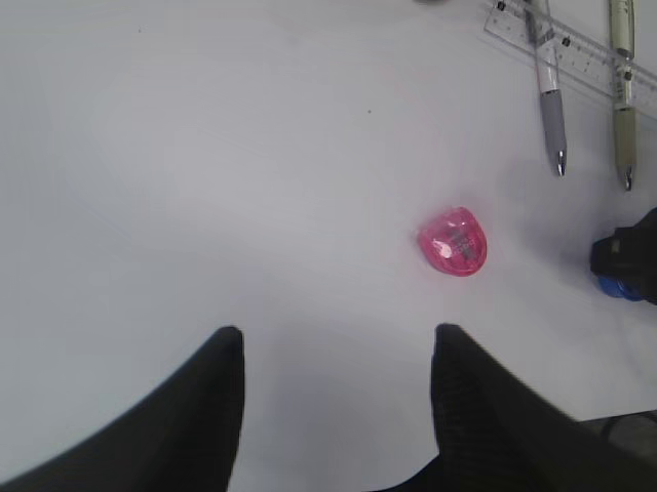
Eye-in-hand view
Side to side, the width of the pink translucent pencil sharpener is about 39 mm.
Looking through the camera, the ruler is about 342 mm away.
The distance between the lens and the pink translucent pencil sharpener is 317 mm.
